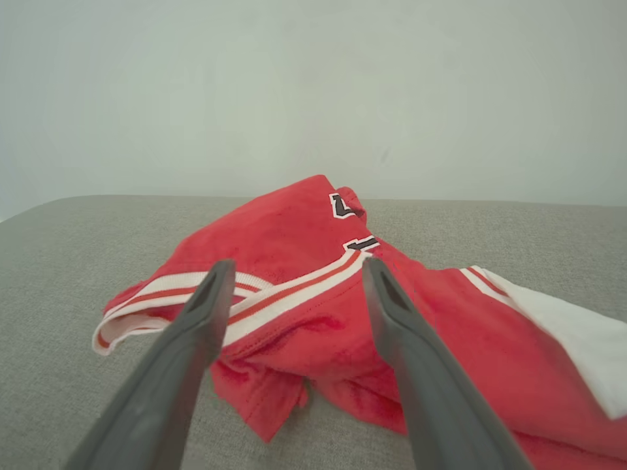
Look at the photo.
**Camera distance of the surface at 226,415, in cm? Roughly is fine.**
16 cm

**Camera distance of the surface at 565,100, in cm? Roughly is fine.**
40 cm

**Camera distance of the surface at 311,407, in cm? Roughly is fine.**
16 cm

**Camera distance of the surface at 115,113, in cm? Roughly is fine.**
61 cm

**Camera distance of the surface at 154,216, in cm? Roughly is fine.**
39 cm

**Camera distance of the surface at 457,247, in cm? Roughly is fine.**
26 cm

